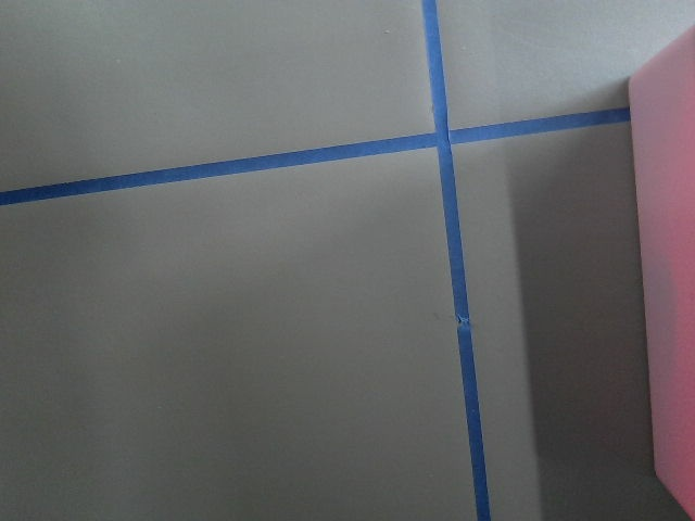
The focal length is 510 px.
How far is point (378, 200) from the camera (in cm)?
36.9
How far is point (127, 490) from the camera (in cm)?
40.0
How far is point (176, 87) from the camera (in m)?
0.370
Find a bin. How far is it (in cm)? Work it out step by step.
Pixel: (668, 272)
Opposite edges: (661, 51), (661, 481)
Size in pixels = 481 − 51 = 430 px
Real size ≈ 29.3 cm
Distance = focal length × real size / size in pixels = 510 × 29.3 / 430 = 34.8 cm
